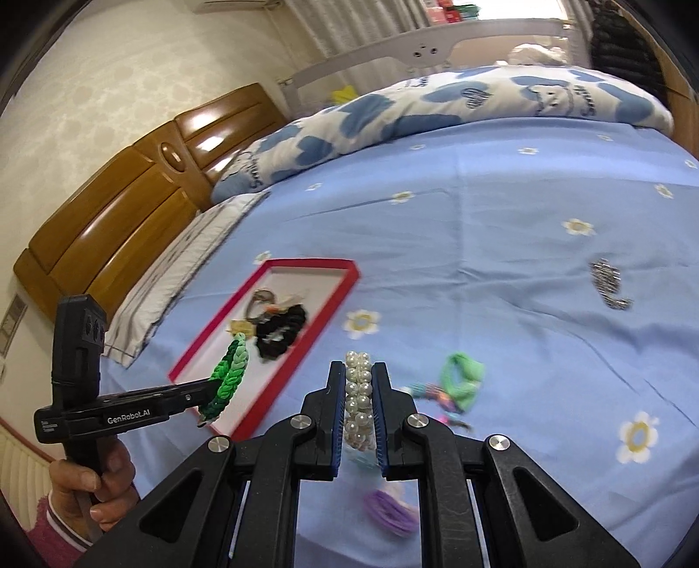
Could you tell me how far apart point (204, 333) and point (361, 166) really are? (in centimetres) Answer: 61.4
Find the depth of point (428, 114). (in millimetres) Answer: 678
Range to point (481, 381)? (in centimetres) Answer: 21.2
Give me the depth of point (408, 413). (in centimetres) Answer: 8.5
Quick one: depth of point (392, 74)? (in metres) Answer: 1.152
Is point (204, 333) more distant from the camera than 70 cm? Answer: no
